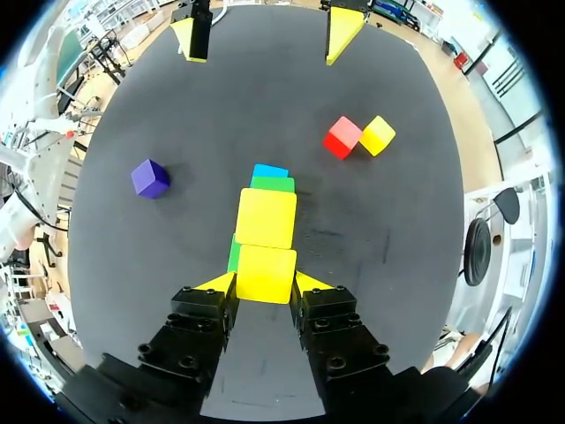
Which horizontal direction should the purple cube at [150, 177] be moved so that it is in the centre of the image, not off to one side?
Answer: right
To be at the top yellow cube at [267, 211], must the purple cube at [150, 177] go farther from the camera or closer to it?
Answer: closer
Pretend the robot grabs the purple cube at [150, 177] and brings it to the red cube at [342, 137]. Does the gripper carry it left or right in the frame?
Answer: right
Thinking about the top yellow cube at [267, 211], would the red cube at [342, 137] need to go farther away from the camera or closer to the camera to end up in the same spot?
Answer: closer
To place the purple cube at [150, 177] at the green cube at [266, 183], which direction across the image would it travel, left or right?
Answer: right
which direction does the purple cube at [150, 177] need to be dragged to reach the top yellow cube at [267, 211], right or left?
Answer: right
